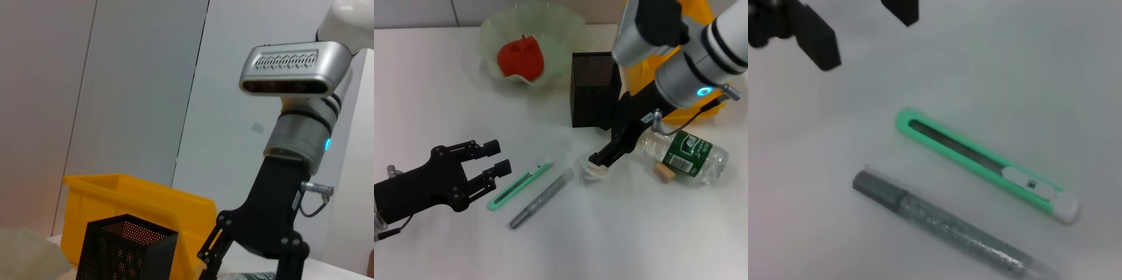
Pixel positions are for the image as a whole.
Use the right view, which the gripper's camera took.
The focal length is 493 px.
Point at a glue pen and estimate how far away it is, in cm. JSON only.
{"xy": [955, 232], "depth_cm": 27.4}
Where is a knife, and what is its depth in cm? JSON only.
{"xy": [983, 164], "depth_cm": 29.6}
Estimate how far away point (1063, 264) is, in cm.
27.2
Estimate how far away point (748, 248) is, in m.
0.288
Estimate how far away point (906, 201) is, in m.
0.284
